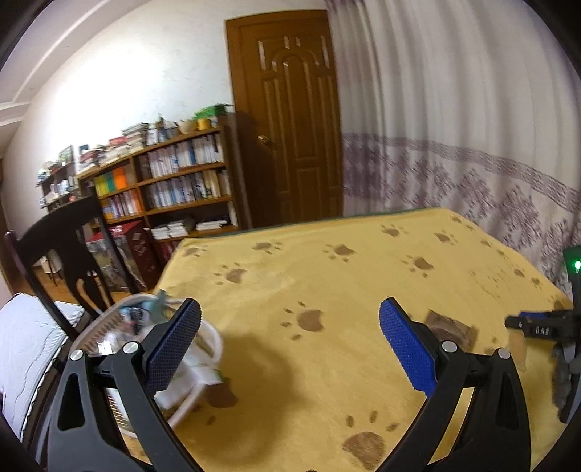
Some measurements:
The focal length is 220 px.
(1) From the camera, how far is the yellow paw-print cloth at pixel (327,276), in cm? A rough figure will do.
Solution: Estimated at 39 centimeters.
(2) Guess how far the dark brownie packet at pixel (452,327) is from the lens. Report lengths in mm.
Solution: About 219 millimeters from the camera.
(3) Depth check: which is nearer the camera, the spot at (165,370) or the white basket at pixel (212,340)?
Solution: Should be the spot at (165,370).
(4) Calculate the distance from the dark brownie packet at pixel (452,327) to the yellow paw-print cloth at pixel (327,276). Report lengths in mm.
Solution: 230 millimeters or so.
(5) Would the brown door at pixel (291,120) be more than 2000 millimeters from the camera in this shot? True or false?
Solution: false
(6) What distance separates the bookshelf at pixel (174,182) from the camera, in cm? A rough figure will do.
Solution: 157 centimeters, roughly.
